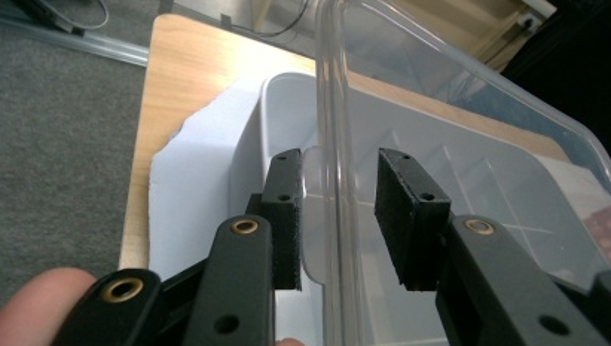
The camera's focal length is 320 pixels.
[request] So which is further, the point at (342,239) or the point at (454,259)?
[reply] The point at (342,239).
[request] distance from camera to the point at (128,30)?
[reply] 116.3 centimeters.
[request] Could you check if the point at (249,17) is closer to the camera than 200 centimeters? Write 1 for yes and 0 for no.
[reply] 1
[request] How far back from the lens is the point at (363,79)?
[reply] 21.2 centimeters.
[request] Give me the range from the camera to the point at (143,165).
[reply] 23.0 centimeters.
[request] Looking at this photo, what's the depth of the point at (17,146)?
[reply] 79.7 centimeters.
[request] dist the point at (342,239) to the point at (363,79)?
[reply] 14.3 centimeters.
